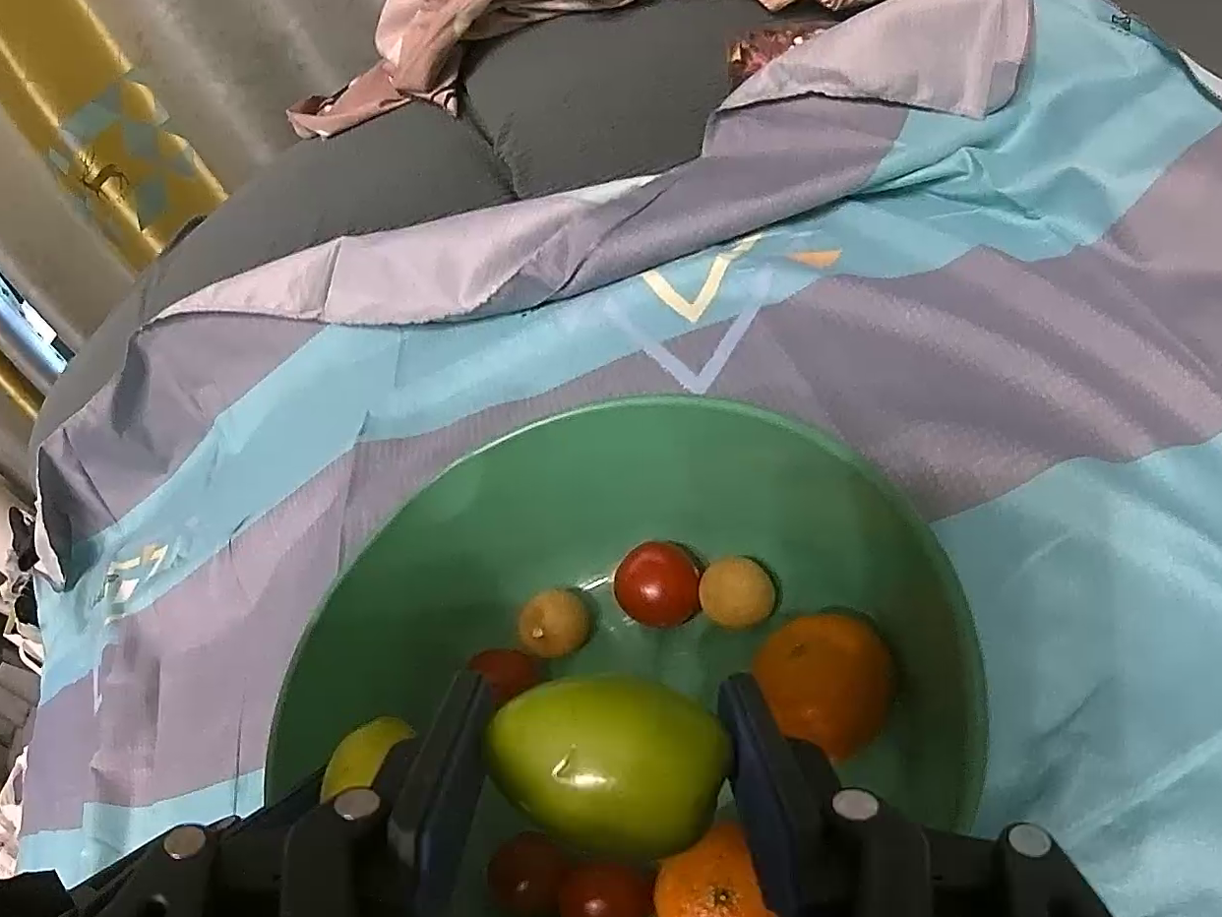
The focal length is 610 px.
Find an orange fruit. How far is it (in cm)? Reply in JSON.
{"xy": [824, 673], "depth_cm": 15.6}
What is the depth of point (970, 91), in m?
0.288
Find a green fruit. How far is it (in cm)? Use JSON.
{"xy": [617, 765], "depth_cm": 9.3}
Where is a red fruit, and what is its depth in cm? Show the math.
Pixel: (655, 580)
Opposite edges: (613, 582), (699, 586)
Size in the image = sqrt((699 - 613)^2 + (586 - 582)^2) = 86 px
Real size ≈ 3.1 cm
Distance = focal length * real size / size in the image = 610 * 3.1 / 86 = 22.0 cm
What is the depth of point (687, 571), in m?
0.216
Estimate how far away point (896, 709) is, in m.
0.154
